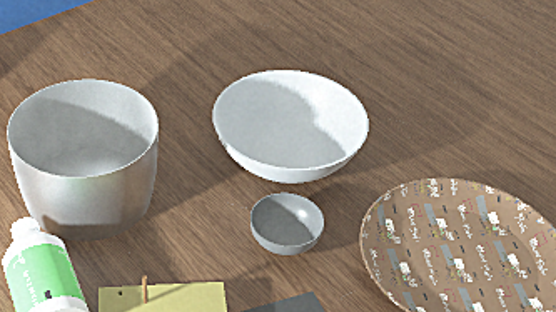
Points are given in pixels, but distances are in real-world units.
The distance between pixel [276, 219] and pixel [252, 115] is 6.7in.
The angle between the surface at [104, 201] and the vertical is 3 deg.
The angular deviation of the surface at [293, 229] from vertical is 89 deg.
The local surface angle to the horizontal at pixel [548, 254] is 30 deg.
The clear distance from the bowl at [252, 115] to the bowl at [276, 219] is 0.7in.
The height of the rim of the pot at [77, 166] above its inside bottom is 4.0in.
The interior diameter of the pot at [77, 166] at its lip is 6.5in.
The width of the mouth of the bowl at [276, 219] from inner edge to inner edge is 3.1in.
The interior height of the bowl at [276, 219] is 1.0in.
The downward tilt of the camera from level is 42 deg.
